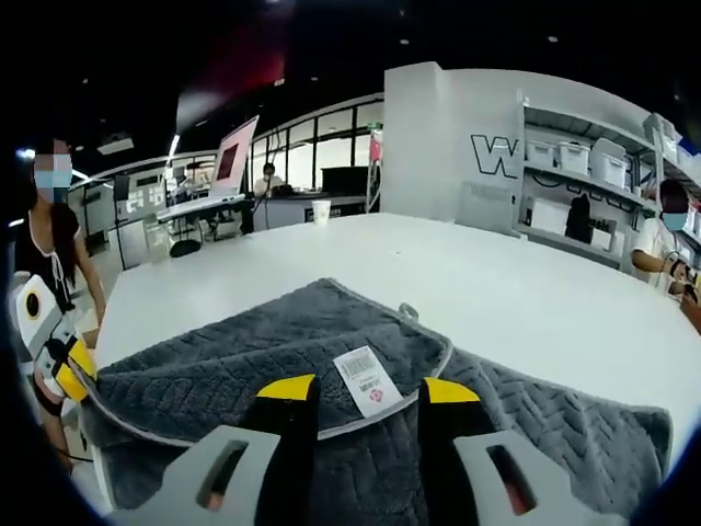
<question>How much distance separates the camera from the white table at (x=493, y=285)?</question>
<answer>0.360m.</answer>
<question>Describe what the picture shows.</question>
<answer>A gripper with yellow-tipped jaws is over a partly folded grey towel on a white table, with people, a laptop and storage shelves in the room beyond.</answer>
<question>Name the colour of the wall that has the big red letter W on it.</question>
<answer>The wall is white, but the W is dark, not red.</answer>
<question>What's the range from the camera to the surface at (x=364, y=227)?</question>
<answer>0.797m.</answer>
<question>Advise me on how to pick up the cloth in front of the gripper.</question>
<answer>Pinch it gently by an edge or corner and lift slowly so that it doesn't bunch up.</answer>
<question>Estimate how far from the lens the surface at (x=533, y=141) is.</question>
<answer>1.357m.</answer>
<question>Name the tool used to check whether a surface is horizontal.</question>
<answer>A spirit level.</answer>
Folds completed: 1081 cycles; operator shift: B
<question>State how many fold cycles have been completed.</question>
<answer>1081 fold cycles have been completed.</answer>
